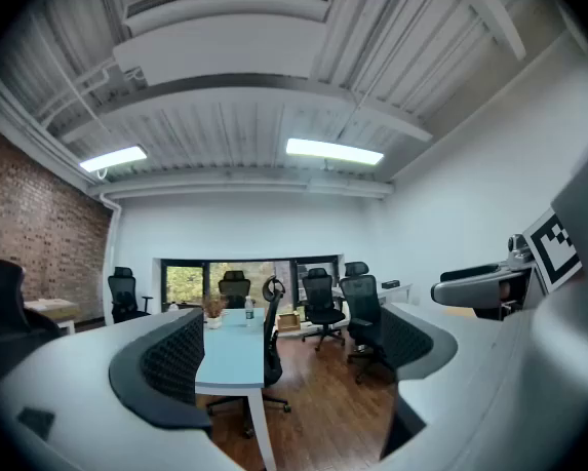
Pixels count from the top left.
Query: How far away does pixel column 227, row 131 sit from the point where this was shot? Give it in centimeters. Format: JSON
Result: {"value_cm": 167.8}
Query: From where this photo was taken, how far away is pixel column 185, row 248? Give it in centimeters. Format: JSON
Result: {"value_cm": 237.2}
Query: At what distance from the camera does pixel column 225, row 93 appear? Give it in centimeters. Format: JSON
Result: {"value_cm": 101.2}
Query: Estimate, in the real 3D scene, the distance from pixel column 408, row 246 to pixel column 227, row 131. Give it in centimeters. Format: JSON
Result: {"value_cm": 322.5}
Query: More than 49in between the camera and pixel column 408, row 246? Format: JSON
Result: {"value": true}
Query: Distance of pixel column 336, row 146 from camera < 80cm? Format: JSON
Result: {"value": false}
